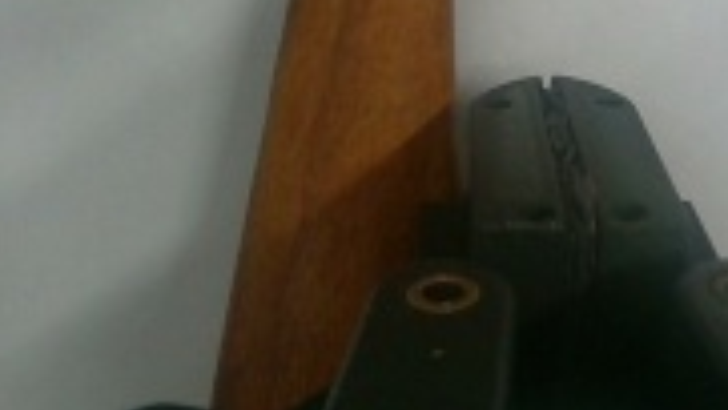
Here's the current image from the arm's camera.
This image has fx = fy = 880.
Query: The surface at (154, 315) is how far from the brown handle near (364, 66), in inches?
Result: approx 1.9 inches
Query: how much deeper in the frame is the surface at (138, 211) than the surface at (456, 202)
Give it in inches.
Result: It's 1.2 inches deeper.
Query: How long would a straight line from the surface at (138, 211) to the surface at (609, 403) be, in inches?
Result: Estimated: 2.6 inches.
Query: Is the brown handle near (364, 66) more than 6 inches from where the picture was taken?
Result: Nope.
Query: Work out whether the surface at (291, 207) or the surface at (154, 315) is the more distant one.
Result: The surface at (154, 315) is deeper.
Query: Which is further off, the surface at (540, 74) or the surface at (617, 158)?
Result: The surface at (540, 74) is the farther one.
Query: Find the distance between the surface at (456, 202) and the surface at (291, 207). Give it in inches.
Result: They're about 0.6 inches apart.
